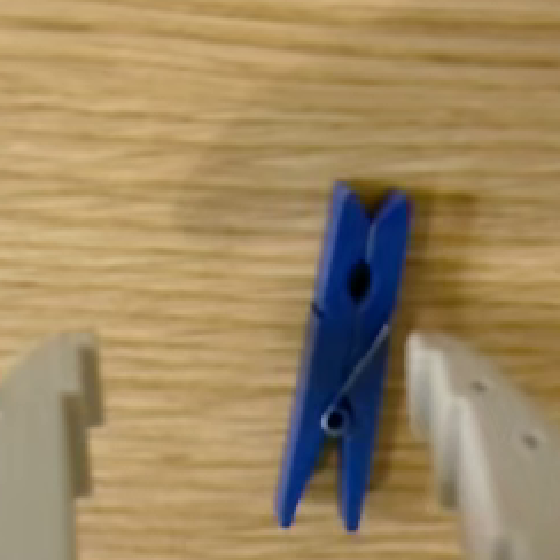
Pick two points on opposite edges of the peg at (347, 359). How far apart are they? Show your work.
Real size ≈ 1.1 cm
Opposite edges: (301, 351), (387, 367)
Size in the image = √((387 − 301)² + (367 − 351)²) = 87 px
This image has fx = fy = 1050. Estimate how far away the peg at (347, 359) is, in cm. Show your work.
Distance from the camera = focal length × real size ÷ size in the image = 1050 × 1.1 ÷ 87 = 13.3 cm
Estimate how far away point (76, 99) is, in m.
0.13
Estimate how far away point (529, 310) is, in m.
0.13
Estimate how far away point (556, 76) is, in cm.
12.4
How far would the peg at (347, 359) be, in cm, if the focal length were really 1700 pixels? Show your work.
Distance from the camera = focal length × real size ÷ size in the image = 1700 × 1.1 ÷ 87 = 21.5 cm
